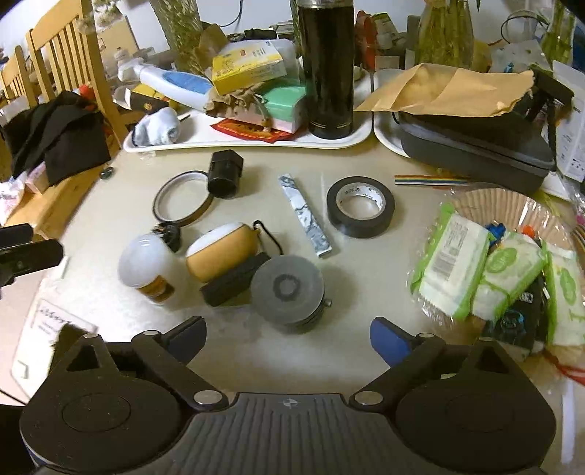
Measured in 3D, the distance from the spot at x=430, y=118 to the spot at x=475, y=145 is 6 centimeters.
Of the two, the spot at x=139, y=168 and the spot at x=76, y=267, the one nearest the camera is the spot at x=76, y=267.
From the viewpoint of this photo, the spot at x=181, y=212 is 32 centimeters away.
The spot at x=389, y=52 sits 53 centimeters from the camera.
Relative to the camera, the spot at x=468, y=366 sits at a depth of 6 centimeters.
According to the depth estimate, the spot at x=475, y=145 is 22 centimeters from the camera.
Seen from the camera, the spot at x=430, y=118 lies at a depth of 24 centimeters.
